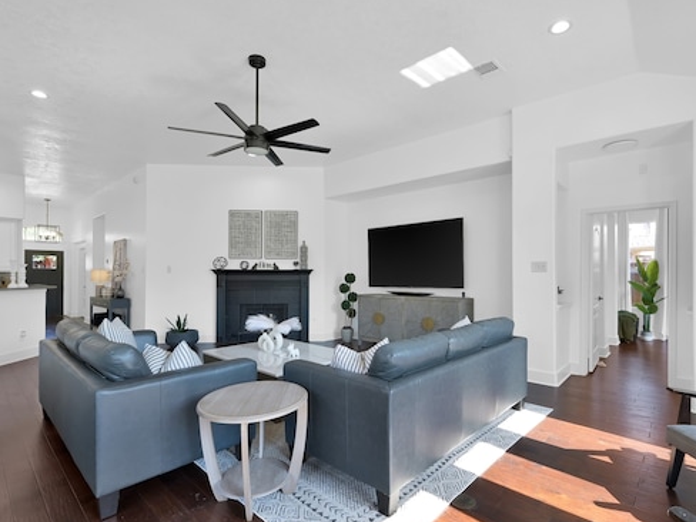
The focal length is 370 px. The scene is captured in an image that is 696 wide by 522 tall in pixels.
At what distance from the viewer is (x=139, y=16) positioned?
2.83m

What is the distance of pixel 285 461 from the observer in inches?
90.3

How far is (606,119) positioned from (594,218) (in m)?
1.69

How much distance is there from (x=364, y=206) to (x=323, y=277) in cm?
149

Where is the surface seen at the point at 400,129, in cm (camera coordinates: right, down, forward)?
(69, -171, 491)

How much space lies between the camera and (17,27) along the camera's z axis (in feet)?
9.83

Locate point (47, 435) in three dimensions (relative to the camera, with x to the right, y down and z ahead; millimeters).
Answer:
(-2306, 1354, 2952)

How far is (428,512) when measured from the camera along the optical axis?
73.9 inches

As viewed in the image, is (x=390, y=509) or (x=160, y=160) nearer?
(x=390, y=509)

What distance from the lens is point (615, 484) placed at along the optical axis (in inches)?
82.2

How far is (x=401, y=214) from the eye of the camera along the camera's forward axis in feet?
20.5

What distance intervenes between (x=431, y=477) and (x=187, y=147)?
17.8 ft

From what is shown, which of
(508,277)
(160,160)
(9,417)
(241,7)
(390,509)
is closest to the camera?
(390,509)

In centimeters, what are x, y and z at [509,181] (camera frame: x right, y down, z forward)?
(219, -106, 497)

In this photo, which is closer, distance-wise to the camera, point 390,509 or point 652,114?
point 390,509

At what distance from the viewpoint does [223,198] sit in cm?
654

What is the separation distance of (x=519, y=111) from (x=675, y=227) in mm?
2068

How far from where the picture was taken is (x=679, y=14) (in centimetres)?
252

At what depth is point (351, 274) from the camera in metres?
6.64

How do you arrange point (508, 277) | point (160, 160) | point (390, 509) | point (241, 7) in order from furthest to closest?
point (160, 160), point (508, 277), point (241, 7), point (390, 509)

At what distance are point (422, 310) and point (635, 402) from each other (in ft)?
9.20

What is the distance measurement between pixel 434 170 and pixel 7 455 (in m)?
5.01

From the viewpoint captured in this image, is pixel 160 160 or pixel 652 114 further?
pixel 160 160
